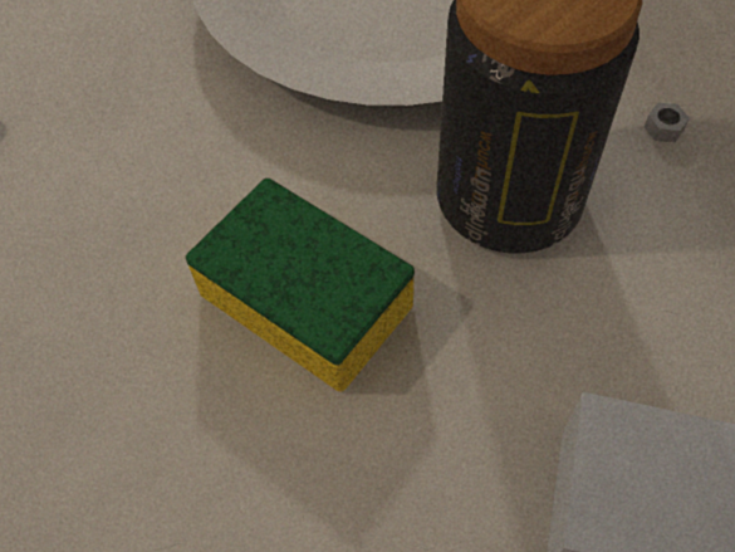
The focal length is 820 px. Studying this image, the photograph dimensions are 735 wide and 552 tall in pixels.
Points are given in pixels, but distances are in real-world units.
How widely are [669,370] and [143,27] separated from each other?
0.361 metres

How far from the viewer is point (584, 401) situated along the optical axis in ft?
1.047

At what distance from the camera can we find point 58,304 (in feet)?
1.324

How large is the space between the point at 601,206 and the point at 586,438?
0.154m

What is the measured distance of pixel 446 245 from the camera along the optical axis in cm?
41.4

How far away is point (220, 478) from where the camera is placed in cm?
35.6

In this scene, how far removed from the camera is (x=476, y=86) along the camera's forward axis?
0.321 m

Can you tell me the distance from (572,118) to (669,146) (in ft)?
0.489

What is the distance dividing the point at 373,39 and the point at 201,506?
0.284 metres

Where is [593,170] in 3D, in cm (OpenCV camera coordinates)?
(10.4, -4.8, 37.1)

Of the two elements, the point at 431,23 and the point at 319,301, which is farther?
the point at 431,23

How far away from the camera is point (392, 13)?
1.634 feet

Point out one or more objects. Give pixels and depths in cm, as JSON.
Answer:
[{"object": "nut", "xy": [669, 116], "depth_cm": 44.9}, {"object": "jar", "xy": [532, 88], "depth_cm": 30.8}, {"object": "sponge", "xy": [303, 282], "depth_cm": 36.5}]

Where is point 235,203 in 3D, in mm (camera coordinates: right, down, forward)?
(-69, -38, 432)

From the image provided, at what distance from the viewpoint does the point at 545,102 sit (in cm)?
31.2

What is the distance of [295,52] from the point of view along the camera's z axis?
47.5 cm
